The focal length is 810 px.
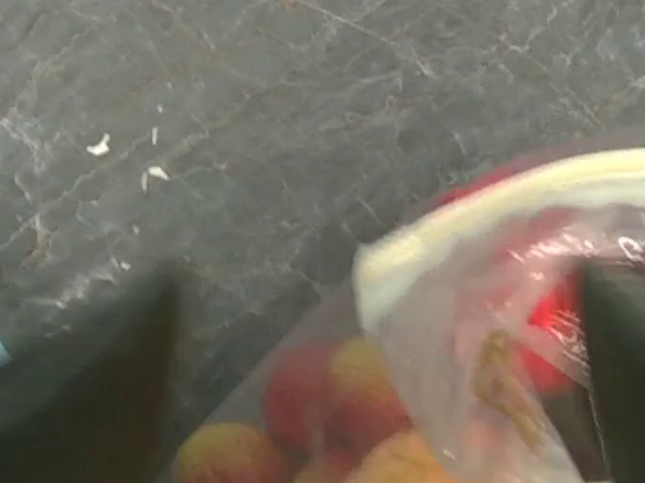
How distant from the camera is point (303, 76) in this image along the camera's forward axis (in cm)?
37.4

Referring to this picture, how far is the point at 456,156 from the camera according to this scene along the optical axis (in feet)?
1.246

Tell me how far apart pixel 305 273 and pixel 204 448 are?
8.0cm

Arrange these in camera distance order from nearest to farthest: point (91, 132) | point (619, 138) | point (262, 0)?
point (91, 132)
point (262, 0)
point (619, 138)

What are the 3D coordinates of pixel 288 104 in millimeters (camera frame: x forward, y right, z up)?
(366, -15, 62)

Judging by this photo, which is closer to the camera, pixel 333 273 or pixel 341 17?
pixel 333 273

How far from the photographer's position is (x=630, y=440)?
116 millimetres

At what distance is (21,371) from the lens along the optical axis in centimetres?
9.9

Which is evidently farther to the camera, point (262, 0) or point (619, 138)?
point (619, 138)

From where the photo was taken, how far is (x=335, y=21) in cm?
39.1

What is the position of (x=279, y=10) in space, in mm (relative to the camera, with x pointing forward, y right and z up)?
(385, -20, 111)

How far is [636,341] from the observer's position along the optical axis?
0.368 ft

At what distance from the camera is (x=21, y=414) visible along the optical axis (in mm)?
88

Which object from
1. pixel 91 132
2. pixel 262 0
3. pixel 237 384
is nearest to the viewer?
pixel 237 384

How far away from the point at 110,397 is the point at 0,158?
0.234 metres

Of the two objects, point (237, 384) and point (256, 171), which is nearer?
point (237, 384)

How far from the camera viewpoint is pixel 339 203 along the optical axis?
1.160ft

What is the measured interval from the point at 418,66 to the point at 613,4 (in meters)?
0.146

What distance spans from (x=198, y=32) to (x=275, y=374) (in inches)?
6.29

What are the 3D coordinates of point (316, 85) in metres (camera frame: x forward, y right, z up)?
(0.374, -0.002, 0.073)

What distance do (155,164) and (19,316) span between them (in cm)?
7.9

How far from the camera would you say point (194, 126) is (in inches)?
13.75
